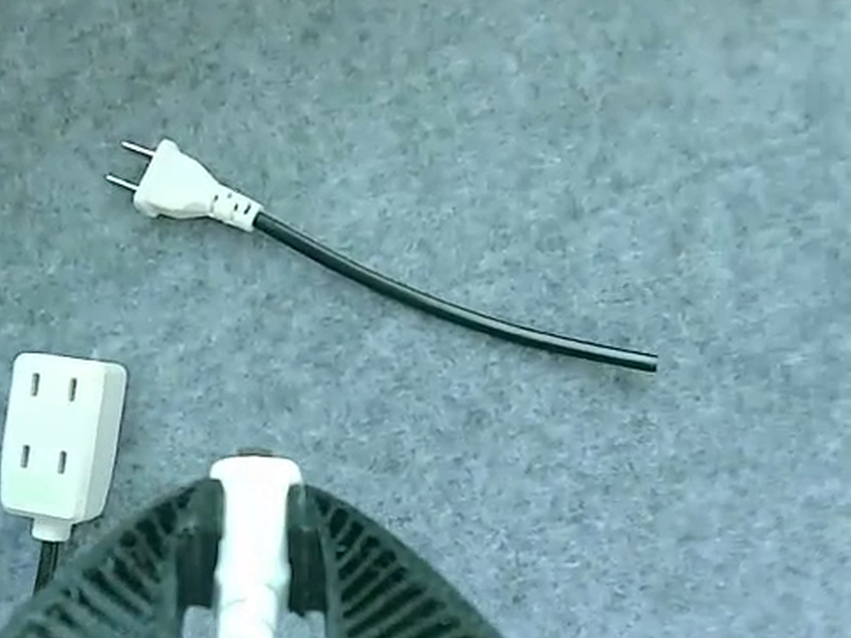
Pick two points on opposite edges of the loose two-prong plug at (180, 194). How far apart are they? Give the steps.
Physical size ≈ 1.9 cm
Edge pixels: (166, 215), (201, 166)
Size in pixels = √((201 - 166)² + (215 - 166)²) = 60 px
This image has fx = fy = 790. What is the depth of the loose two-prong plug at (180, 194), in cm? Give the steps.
Distance from the camera = focal length · physical size / size in pixels = 790 · 1.9 / 60 = 25.0 cm
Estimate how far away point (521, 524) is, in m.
0.24
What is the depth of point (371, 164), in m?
0.26
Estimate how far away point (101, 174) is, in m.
0.27
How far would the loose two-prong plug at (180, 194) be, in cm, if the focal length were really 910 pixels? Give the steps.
Distance from the camera = focal length · physical size / size in pixels = 910 · 1.9 / 60 = 28.8 cm
